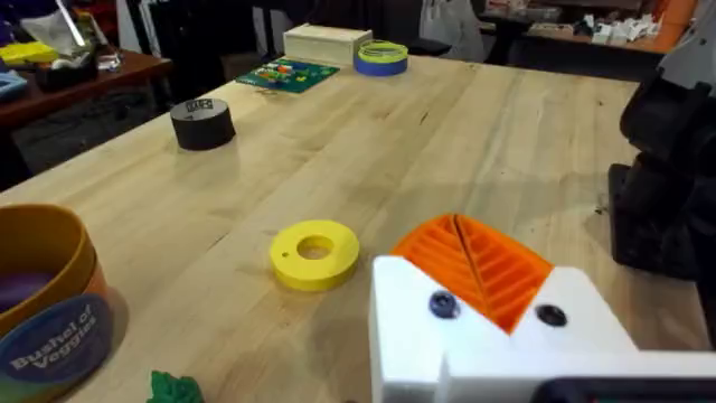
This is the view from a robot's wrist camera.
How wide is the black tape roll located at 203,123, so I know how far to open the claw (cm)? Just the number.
8.0
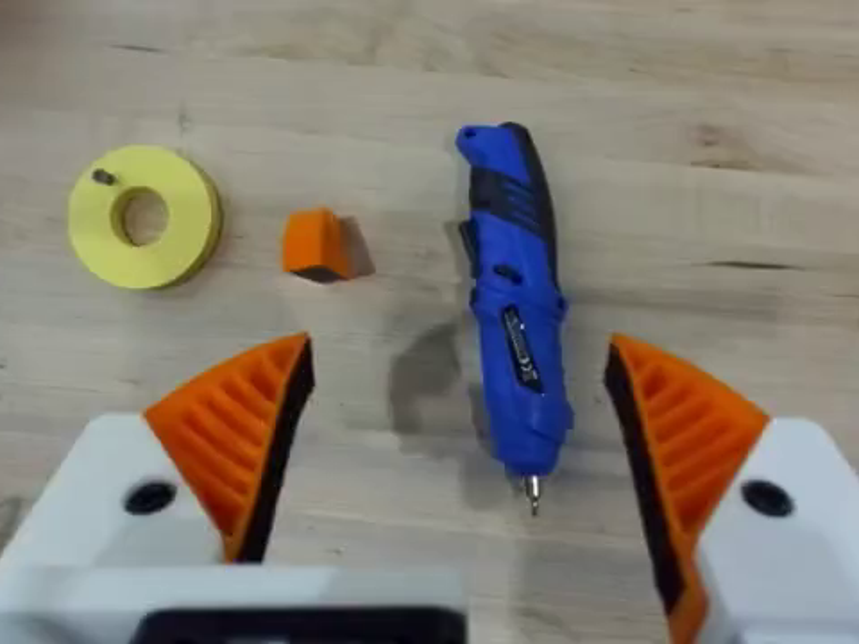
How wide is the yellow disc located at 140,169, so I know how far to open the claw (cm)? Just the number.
9.4
